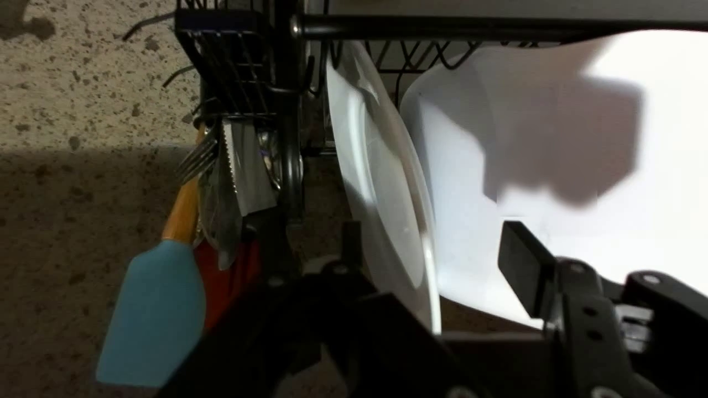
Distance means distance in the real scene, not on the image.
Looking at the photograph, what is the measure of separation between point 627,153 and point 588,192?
0.022 meters

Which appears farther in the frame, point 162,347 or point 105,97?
point 105,97

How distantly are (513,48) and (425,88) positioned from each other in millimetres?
72

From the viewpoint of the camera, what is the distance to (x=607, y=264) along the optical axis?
0.182 m

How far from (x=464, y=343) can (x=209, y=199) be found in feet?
0.868

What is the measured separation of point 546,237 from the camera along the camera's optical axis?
0.191 meters

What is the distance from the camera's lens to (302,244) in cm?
41.2

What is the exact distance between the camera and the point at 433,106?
9.50 inches

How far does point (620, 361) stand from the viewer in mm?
78

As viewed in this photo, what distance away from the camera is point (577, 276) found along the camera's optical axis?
119mm

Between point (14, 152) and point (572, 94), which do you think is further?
point (14, 152)

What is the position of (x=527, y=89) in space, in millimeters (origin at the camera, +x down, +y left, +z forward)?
(-51, -79, 186)

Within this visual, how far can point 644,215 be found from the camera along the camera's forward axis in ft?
0.569

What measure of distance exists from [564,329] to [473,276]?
134mm

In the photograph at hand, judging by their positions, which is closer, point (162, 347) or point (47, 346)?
point (162, 347)

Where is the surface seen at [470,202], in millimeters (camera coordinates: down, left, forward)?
(1, -62, 219)

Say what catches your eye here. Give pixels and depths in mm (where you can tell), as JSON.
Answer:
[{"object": "white dinner plate", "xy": [381, 188], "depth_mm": 309}, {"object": "wire dish rack", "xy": [442, 26]}, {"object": "deep white bowl", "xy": [558, 144], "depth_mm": 183}]

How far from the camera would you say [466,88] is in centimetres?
21.3
